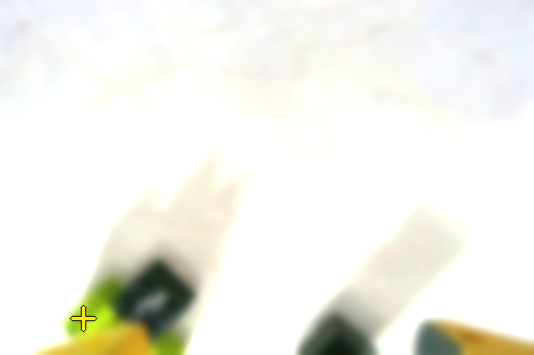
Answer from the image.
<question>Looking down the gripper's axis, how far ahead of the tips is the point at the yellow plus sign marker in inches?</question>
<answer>2.8 inches</answer>
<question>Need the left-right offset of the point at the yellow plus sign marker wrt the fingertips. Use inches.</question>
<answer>left: 4.2 inches</answer>
